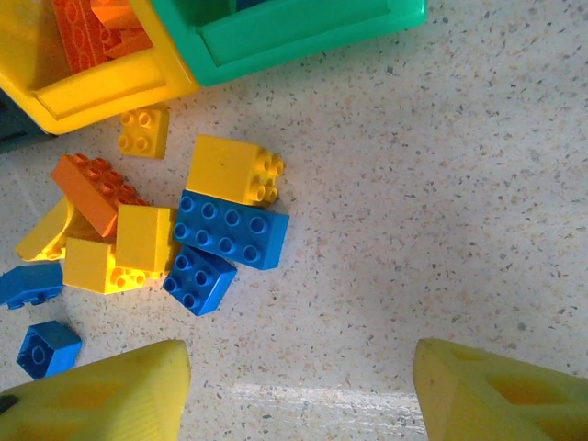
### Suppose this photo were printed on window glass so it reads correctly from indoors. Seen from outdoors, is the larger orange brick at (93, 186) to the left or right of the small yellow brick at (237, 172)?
right

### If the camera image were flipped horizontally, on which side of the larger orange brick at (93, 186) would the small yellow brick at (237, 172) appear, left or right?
left

